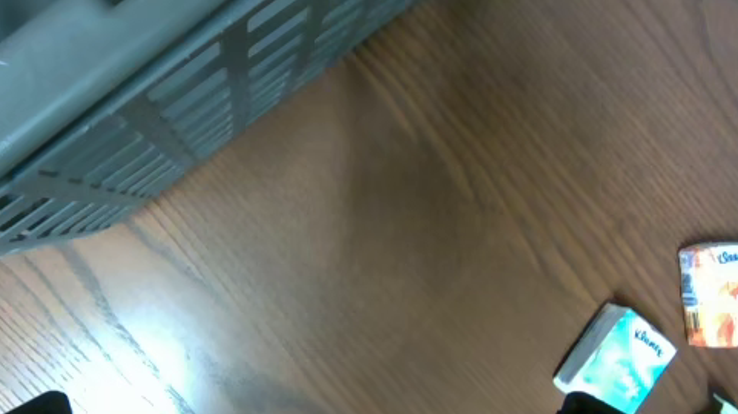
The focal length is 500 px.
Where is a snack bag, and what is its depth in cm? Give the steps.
Pixel: (724, 267)
Endpoints: (722, 243), (733, 346)
Apparent size = √((733 − 722)² + (346 − 243)²) = 104 px
Physical size ≈ 7.4 cm
Depth = focal length × physical size / apparent size = 500 × 7.4 / 104 = 35.6 cm
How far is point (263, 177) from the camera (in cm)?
35.7
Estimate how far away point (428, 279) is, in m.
0.37
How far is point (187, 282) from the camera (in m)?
0.35
